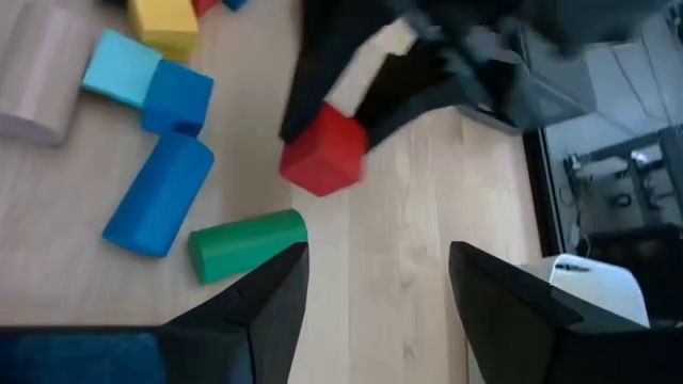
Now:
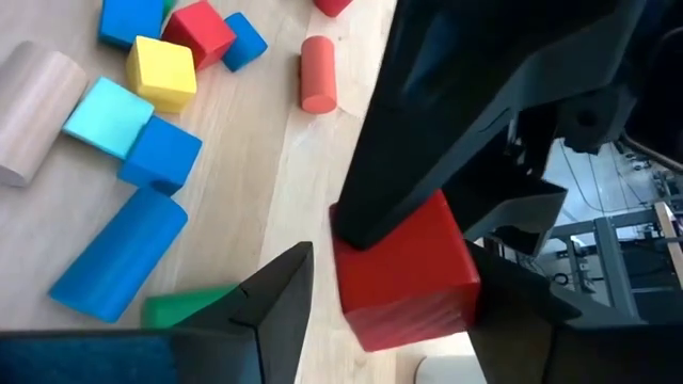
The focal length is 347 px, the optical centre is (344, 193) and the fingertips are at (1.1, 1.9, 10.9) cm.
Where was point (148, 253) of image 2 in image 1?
[183, 190]
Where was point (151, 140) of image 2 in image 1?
[162, 83]
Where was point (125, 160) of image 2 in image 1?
[144, 108]
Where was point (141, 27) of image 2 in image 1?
out of view
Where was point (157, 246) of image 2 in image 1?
[191, 185]
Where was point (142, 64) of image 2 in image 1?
[140, 9]
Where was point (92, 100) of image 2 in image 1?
[102, 53]
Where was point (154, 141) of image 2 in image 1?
[166, 84]
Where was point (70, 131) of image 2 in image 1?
[88, 85]
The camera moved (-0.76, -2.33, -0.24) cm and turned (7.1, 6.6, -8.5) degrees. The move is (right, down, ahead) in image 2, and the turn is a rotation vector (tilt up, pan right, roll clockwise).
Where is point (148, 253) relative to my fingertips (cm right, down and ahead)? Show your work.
In image 1: (183, 190)
Lens distortion: small
With the camera's turn undone = (183, 190) rotated by (-7.1, -6.6, 8.5) degrees = (130, 206)
Shift in y = 206 − 253 = -47 px
Pixels from centre = 206 − 193 = 13 px
Depth = (focal length × move down − pixels from centre × move ahead) / shift = (347 × (-2.33) − 13 × (-0.24)) / (-47) = (-808.51 − (-3.12)) / (-47) = -805.39 / (-47) = 17.1 cm
Right of the camera = (x − centre x) × depth / focal length = (148 − 344) × 17.1 / 347 = -9.7 cm
Down from the camera = (y − centre y) × depth / focal length = (253 − 193) × 17.1 / 347 = 3.0 cm
From the fingertips = (right, down, depth) − fingertips = (-9.7, 3.0, 17.1) − (1.1, 1.9, 10.9) = (-10.8, 1.1, 6.2) cm
Between the fingers? no
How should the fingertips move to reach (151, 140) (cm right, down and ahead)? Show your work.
In image 1: (162, 83)
Lens distortion: small
With the camera's turn undone = (162, 83) rotated by (-7.1, -6.6, 8.5) degrees = (132, 94)
Shift in y = 94 − 140 = -46 px
Pixels from centre = 94 − 193 = -99 px
Depth = (focal length × move down − pixels from centre × move ahead) / shift = (347 × (-2.33) − (-99) × (-0.24)) / (-46) = (-808.51 − 23.76) / (-46) = -832.27 / (-46) = 18.1 cm
Right of the camera = (x − centre x) × depth / focal length = (151 − 344) × 18.1 / 347 = -10.1 cm
Down from the camera = (y − centre y) × depth / focal length = (140 − 193) × 18.1 / 347 = -2.8 cm
From the fingertips = (right, down, depth) − fingertips = (-10.1, -2.8, 18.1) − (1.1, 1.9, 10.9) = (-11.2, -4.7, 7.2) cm
Between the fingers? no
